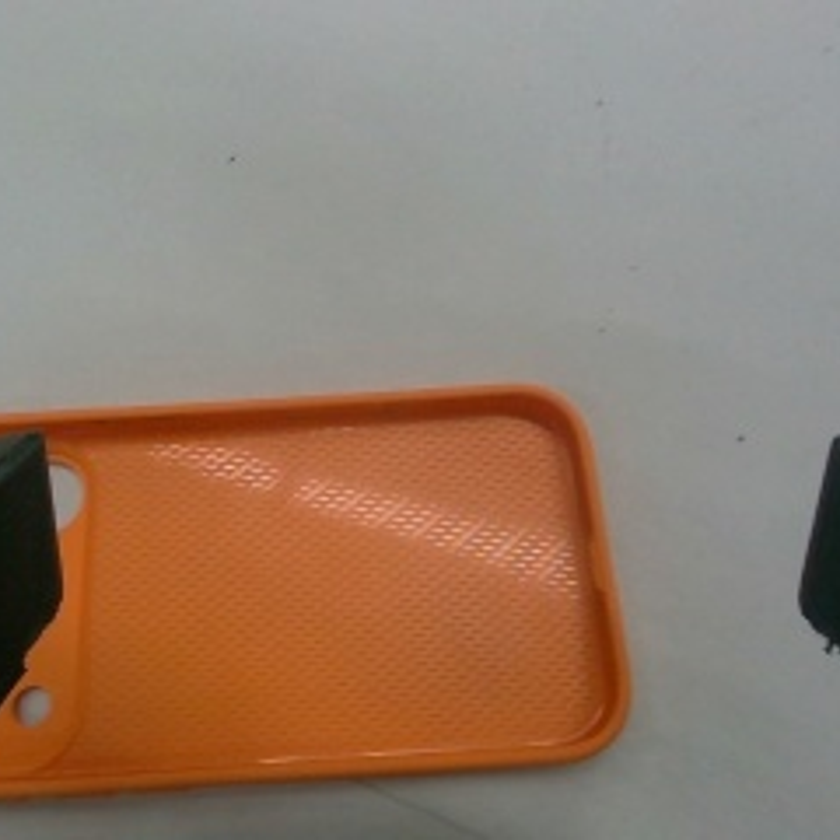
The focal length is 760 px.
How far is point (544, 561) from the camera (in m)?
0.161
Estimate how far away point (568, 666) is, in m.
0.154
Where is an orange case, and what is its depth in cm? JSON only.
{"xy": [337, 617], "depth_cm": 15.9}
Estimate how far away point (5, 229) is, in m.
0.198
